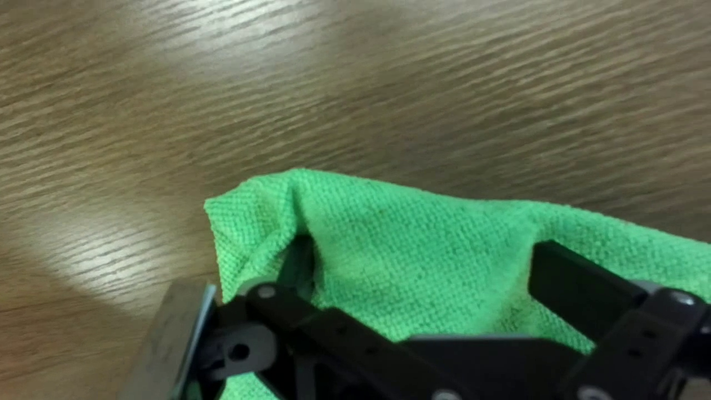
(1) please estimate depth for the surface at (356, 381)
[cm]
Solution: roughly 8.0 cm
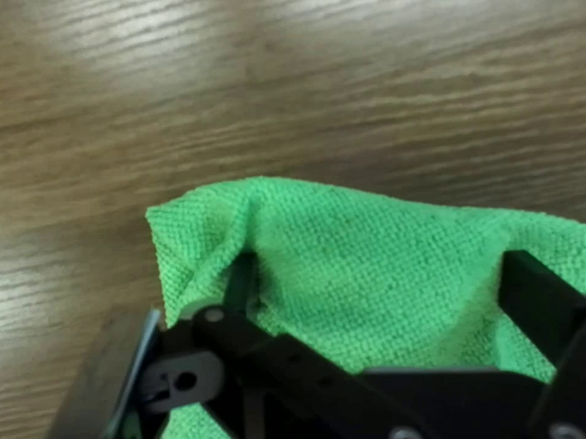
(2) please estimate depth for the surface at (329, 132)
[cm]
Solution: roughly 16.2 cm
